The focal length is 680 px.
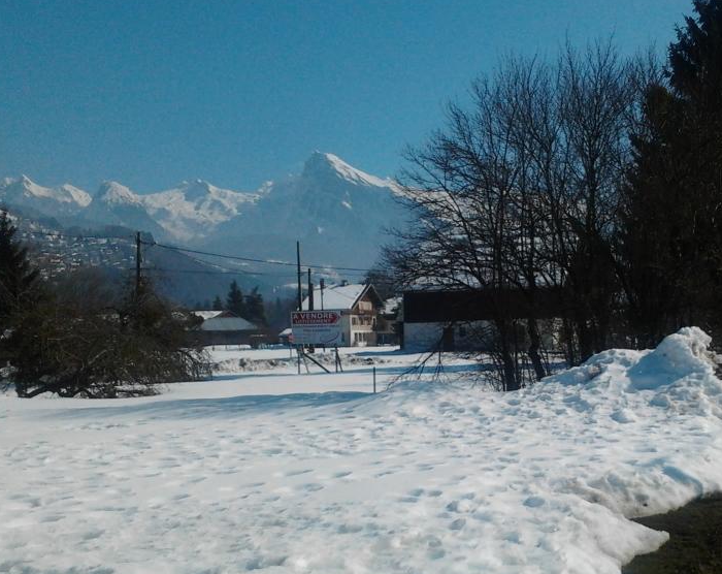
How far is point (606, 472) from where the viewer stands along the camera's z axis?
20.4 feet

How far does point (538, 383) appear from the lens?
13.0 meters

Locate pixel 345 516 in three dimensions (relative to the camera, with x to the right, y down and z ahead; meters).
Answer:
(-0.13, 1.83, 5.42)

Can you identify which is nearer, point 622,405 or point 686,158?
point 622,405

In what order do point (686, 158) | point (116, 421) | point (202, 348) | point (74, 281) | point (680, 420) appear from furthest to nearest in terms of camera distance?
point (74, 281) → point (202, 348) → point (686, 158) → point (116, 421) → point (680, 420)

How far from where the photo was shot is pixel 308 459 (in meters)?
8.25

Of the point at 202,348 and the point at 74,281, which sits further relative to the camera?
the point at 74,281

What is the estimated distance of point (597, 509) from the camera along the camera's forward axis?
526 centimetres

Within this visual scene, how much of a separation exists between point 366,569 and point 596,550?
159 centimetres

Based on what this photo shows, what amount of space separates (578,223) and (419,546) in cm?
1420

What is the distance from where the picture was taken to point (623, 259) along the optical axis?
674 inches

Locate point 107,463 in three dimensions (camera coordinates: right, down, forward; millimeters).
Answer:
(-3274, 2274, 8743)

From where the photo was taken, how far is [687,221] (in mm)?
15722

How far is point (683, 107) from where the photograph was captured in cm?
1712

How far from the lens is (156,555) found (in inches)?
187

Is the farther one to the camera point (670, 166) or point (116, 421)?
point (670, 166)

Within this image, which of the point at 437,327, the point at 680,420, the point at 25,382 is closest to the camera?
the point at 680,420

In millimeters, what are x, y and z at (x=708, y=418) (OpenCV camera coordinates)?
(4678, 1774, 9223)

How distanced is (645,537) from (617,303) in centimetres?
1307

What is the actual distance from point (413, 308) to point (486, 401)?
5652 centimetres

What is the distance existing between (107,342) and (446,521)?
20.9 meters

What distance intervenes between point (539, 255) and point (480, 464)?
1174 centimetres

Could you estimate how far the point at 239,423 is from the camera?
40.5ft
